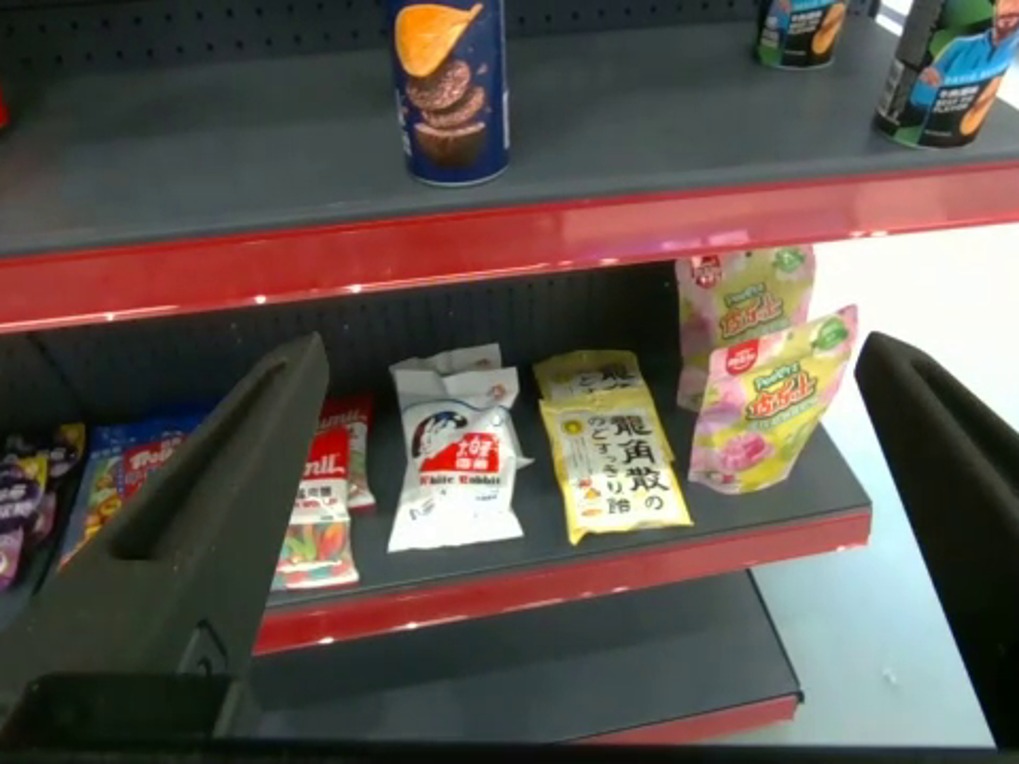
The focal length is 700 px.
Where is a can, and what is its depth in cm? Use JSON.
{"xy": [448, 30], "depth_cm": 35.5}
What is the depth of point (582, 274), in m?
0.86
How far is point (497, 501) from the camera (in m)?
0.75
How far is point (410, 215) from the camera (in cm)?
40.2
